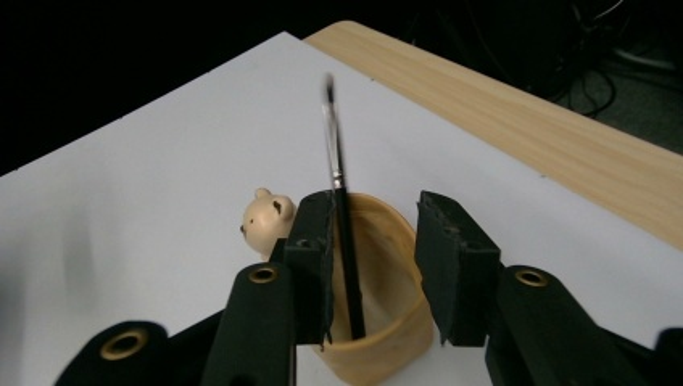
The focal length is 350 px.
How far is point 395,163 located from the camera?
0.953 feet

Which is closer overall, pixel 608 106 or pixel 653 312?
pixel 653 312

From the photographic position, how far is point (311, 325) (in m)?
0.078

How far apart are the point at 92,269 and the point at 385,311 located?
24.5 cm

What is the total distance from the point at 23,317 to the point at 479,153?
1.240 ft

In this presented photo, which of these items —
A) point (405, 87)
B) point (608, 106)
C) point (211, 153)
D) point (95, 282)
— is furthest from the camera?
point (608, 106)

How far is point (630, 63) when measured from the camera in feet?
4.112

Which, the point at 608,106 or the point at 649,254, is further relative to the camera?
the point at 608,106

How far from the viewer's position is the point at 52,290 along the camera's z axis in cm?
28.1

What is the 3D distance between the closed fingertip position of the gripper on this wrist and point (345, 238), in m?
0.049

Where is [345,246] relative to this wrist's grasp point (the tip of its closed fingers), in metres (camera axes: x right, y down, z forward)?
(-0.007, 0.018, 0.046)

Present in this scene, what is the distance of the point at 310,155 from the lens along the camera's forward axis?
319 mm

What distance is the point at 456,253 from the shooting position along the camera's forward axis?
74 millimetres

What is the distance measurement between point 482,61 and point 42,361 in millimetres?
1414

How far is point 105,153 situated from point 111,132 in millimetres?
40

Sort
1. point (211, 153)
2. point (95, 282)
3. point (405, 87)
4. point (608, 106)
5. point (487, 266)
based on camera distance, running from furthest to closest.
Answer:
point (608, 106) > point (405, 87) > point (211, 153) > point (95, 282) > point (487, 266)

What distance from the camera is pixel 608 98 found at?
1.210 metres

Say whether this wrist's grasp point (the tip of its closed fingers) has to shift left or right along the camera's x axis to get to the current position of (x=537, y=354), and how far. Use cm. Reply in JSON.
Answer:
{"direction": "right", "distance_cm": 2.0}

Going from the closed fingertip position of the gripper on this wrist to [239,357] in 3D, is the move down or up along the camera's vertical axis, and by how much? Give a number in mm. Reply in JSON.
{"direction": "down", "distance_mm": 17}

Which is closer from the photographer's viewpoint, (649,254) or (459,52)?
(649,254)

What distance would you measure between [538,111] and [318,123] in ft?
0.682

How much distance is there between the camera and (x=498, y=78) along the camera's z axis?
1298 millimetres

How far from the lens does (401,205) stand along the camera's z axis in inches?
10.29

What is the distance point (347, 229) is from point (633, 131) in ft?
4.392

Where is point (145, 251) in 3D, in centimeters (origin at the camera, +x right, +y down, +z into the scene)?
(-16.1, 4.8, 28.6)

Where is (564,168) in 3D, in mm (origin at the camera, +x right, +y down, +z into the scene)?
(178, -20, 278)

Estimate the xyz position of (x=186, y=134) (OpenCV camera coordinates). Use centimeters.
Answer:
(-17.2, -6.5, 38.6)
